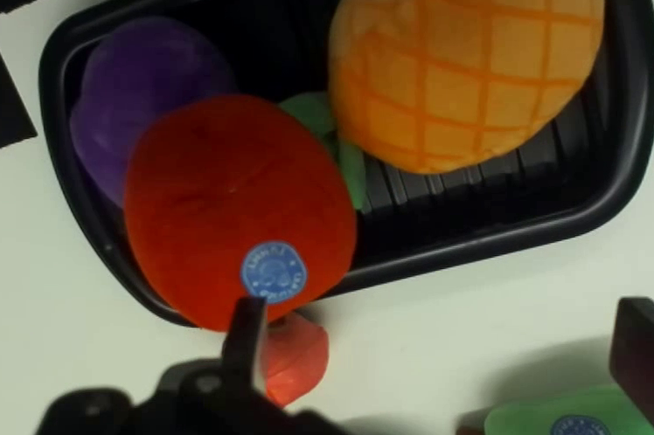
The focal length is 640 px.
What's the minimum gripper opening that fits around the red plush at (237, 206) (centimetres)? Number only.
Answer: 7.2
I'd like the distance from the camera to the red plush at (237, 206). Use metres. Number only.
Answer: 0.196
